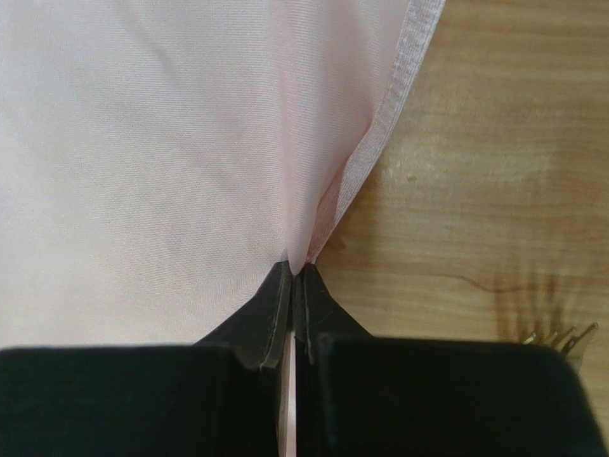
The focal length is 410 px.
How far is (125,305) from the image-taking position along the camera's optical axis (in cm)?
16.6

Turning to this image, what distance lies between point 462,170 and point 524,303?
0.189ft

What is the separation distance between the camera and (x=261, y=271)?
155 mm

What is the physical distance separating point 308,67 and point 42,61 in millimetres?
88

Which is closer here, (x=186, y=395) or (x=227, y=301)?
(x=186, y=395)

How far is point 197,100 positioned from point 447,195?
88 millimetres

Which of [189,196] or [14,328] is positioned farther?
[14,328]

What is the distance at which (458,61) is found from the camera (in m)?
0.122

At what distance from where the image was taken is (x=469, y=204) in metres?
0.138

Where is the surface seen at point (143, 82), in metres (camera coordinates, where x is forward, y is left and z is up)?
(0.131, 0.052, 0.047)

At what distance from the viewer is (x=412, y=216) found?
14.1cm

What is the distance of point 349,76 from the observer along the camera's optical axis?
0.409 feet

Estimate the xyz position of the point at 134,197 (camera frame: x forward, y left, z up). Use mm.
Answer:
(147, 62, 11)

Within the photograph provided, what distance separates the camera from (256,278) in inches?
6.16

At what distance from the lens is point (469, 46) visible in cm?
12.0

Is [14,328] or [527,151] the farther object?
[14,328]

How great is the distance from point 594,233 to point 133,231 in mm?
162

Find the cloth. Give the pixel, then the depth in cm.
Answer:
(325,204), 14.2 cm
